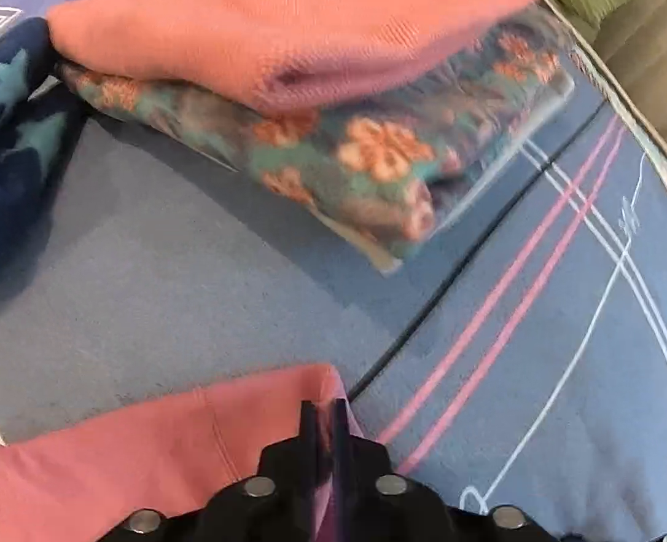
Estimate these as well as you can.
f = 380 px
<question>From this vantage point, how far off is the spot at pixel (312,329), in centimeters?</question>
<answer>13.5</answer>
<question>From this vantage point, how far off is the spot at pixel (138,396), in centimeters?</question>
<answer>12.0</answer>
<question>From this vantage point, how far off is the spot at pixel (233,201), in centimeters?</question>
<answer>14.9</answer>
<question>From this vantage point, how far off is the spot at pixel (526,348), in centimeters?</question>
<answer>14.6</answer>
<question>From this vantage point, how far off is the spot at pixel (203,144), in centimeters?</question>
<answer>11.3</answer>
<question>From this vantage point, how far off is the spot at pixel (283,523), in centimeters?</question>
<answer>6.5</answer>
